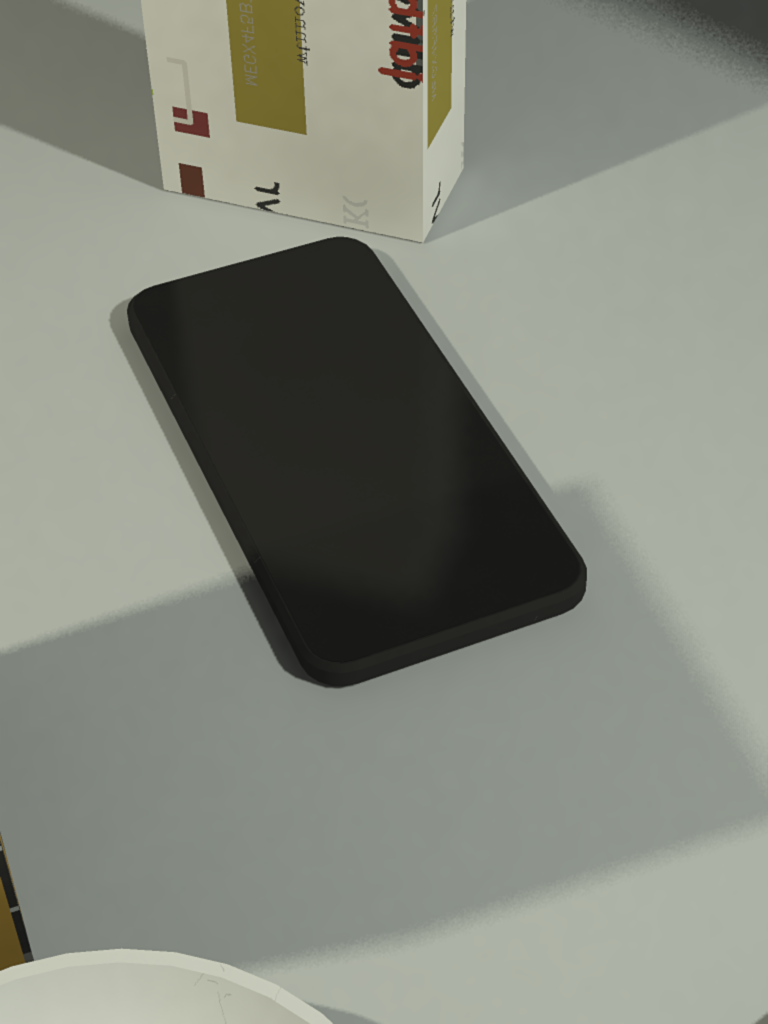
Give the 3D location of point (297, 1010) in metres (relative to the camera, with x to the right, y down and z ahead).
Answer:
(-0.016, 0.095, 0.357)

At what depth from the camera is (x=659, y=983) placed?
15.36 inches

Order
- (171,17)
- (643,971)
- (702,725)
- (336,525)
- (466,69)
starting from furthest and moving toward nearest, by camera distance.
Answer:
(466,69)
(171,17)
(336,525)
(702,725)
(643,971)

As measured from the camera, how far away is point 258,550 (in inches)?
18.36

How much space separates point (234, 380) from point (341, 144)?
0.086 meters

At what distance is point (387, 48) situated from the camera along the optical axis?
51.9 cm

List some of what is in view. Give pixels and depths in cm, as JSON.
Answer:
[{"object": "phone", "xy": [352, 461], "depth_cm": 48.8}]

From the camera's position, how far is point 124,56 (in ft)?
2.093

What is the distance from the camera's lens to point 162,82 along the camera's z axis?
55.4cm

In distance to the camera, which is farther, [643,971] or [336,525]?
[336,525]

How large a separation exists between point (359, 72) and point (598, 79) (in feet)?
0.411

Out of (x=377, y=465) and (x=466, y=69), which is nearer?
(x=377, y=465)

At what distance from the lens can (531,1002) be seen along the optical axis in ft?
1.272

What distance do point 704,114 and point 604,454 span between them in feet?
0.538

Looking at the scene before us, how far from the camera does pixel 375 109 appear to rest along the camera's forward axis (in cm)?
53.5

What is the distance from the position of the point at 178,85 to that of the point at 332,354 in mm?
101

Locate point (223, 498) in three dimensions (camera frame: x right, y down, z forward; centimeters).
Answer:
(-4.1, -0.3, 48.1)

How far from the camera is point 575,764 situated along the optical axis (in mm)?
429
